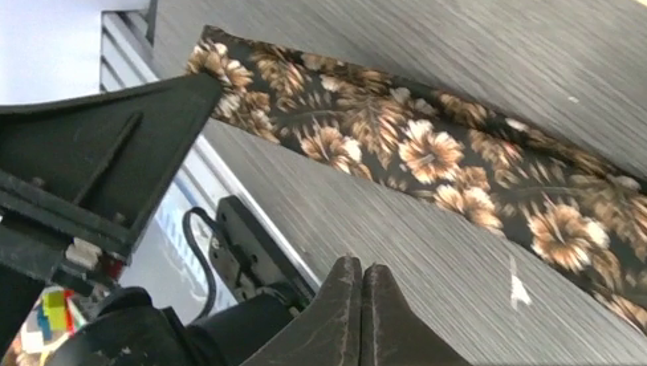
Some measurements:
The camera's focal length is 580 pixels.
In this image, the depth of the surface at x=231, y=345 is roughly 31.8 cm.
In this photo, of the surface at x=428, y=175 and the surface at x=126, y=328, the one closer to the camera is the surface at x=428, y=175.
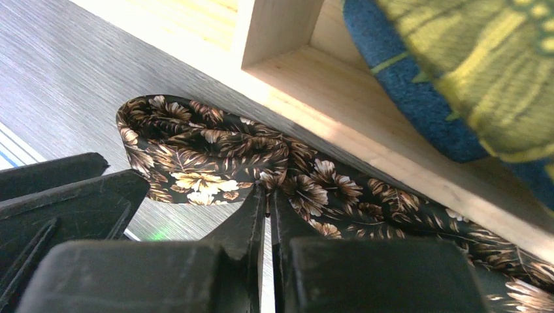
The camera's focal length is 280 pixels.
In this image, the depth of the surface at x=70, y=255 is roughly 3.3 cm.
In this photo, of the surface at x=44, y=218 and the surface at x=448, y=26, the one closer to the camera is the surface at x=448, y=26.
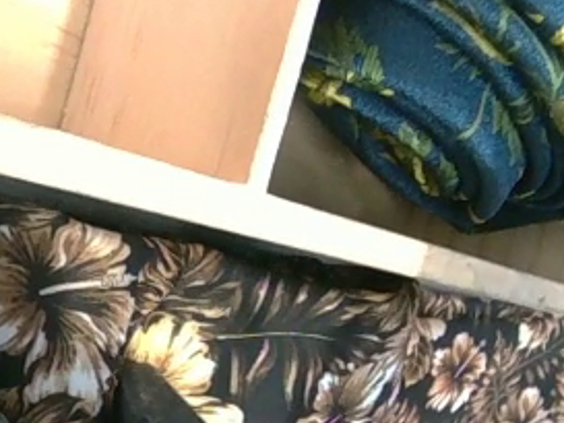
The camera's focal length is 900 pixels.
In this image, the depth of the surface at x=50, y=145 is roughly 9.6 cm.
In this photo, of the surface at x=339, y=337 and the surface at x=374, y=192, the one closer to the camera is the surface at x=339, y=337.
